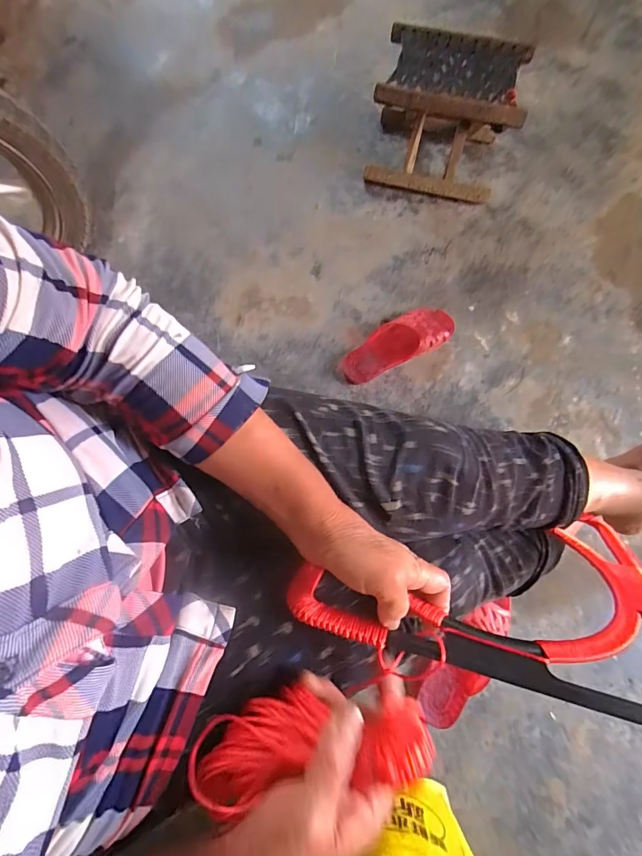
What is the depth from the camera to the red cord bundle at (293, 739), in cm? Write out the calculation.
Edges: (189, 773), (428, 729)
Real size across the view ~ 16.2 cm
Size in the image = sqrt((428 - 189)**2 + (773 - 729)**2) = 243 px
Focal length ~ 410 px
Distance from the camera = focal length * real size / size in the image = 410 * 16.2 / 243 = 27.3 cm
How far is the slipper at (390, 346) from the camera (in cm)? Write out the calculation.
Edges: (339, 370), (450, 315)
Real size across the view ~ 23.5 cm
Size in the image = sqrt((450 - 339)**2 + (370 - 315)**2) = 124 px
Distance from the camera = focal length * real size / size in the image = 410 * 23.5 / 124 = 77.7 cm
